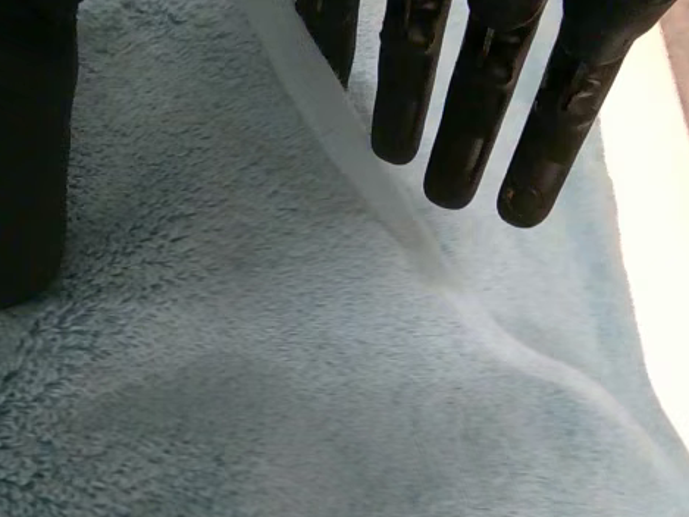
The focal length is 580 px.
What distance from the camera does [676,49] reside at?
61.0cm

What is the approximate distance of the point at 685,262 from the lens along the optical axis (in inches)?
18.03

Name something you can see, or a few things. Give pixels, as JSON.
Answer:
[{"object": "towel", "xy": [215, 436]}]

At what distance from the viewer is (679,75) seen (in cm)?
60.2

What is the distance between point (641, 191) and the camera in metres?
0.432

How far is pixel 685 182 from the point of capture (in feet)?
1.709

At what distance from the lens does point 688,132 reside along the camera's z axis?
58.0cm
